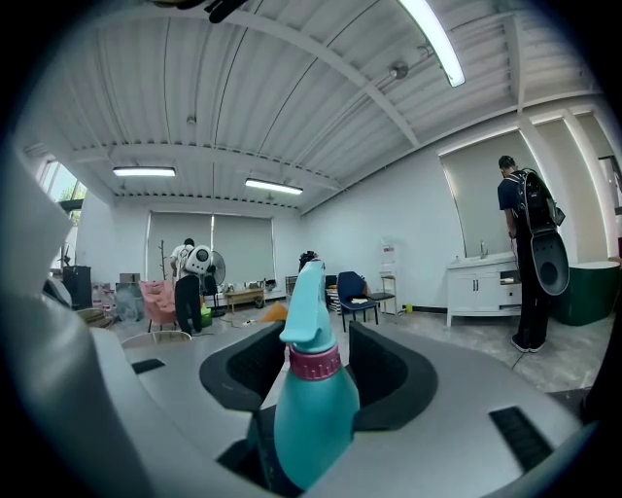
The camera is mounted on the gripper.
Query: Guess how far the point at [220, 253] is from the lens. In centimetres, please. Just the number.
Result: 363.2
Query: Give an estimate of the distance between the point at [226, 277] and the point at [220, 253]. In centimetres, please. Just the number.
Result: 69.4
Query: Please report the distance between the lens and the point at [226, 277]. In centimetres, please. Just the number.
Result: 367.2
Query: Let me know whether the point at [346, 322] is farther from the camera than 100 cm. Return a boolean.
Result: True
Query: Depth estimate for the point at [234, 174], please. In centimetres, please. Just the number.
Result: 267.6
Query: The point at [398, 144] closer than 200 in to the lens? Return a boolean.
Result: True
